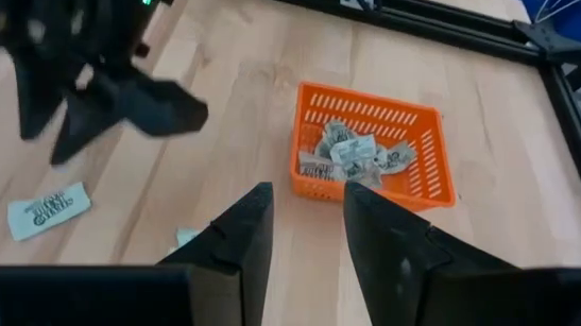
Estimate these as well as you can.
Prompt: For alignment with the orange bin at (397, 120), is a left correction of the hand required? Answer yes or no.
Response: no

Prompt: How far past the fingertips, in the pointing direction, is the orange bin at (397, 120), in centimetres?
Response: Still 26.0 cm.

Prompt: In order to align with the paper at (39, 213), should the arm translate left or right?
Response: Left, as far as I can tell.

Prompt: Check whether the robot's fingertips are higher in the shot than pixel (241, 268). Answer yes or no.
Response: Yes.

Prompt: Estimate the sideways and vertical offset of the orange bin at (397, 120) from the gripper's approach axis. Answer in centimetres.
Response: It's 12.2 cm right and 5.9 cm down.

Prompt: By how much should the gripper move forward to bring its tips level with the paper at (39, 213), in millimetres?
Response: It's 152 mm.

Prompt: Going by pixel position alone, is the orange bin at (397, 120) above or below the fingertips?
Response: The orange bin at (397, 120) appears above the fingertips in the photo.

